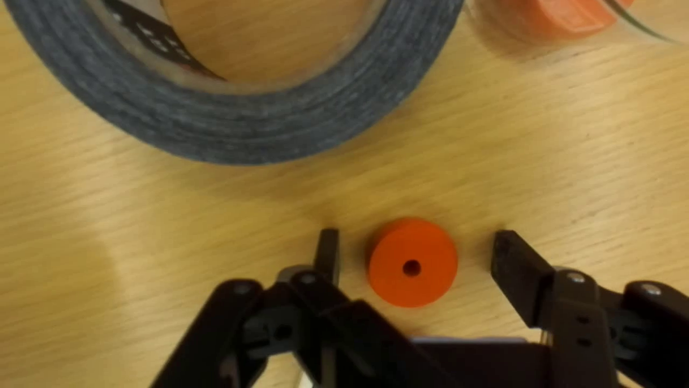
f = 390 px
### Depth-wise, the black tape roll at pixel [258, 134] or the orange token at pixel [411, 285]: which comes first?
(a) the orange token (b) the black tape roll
b

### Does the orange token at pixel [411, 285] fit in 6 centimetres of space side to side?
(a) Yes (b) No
a

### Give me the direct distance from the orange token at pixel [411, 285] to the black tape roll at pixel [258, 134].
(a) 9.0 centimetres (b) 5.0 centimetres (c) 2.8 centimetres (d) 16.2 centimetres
a

